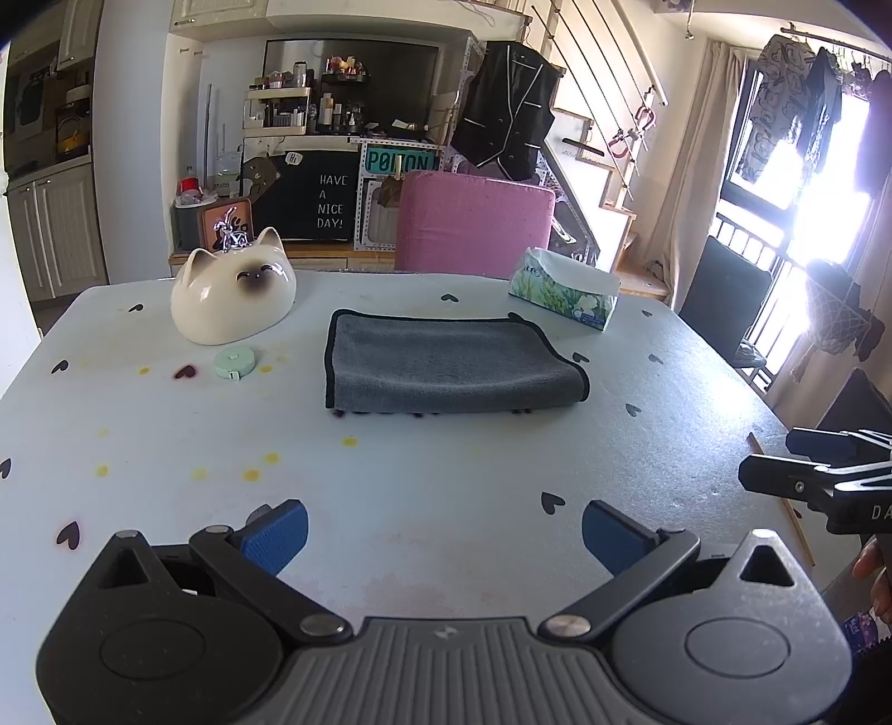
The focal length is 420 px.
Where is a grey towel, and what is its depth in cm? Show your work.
Location: (447, 362)
Edges: (324, 361), (580, 366)
Size in the image = sqrt((580 - 324)**2 + (366 - 361)**2) = 256 px
True size ~ 29.4 cm
Distance = focal length * true size / size in the image = 420 * 29.4 / 256 = 48.2 cm
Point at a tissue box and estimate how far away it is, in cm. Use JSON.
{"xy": [563, 289], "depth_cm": 62.4}
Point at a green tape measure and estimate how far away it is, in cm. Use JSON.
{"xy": [234, 362], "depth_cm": 42.1}
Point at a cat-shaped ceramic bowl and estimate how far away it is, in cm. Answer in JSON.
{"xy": [232, 300], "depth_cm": 43.5}
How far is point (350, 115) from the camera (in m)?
1.597
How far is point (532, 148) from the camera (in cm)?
171.5
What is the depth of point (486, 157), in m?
1.727
